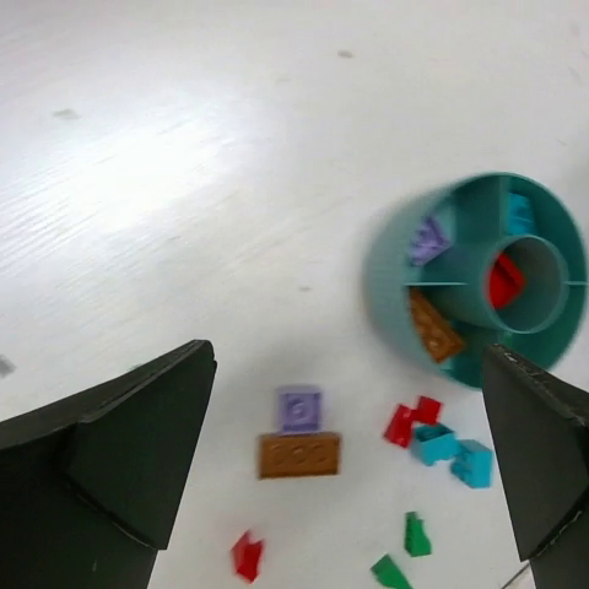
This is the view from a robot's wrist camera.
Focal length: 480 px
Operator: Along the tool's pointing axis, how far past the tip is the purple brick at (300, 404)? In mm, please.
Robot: 84 mm
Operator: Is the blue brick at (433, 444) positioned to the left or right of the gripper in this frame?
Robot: Right
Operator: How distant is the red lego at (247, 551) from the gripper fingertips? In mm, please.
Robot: 279 mm
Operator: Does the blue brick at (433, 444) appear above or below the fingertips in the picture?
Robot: Below
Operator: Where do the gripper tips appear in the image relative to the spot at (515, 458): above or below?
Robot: Above
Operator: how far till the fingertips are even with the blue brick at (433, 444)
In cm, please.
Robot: 7.3 cm
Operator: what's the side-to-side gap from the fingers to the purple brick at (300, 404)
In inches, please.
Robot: 1.6 in to the left
